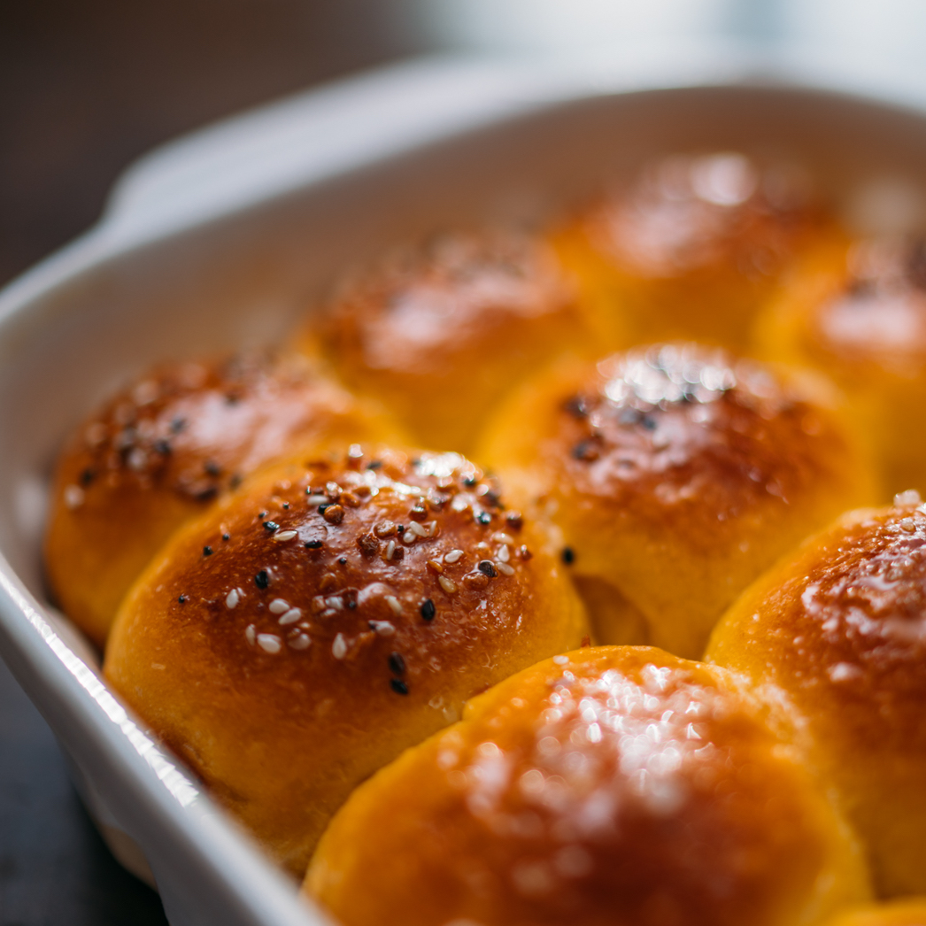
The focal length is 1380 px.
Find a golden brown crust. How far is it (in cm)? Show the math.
Location: (331, 629)
Edge pixels: (150, 722), (531, 526)
Span in the image = √((531 − 150)² + (722 − 526)²) = 428 px
Physical span ≈ 5.5 cm
Distance from the camera = focal length × physical span ÷ span in the image = 1380 × 5.5 ÷ 428 = 17.7 cm
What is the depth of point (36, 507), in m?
0.212
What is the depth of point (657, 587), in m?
0.190
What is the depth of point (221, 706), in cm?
17.3
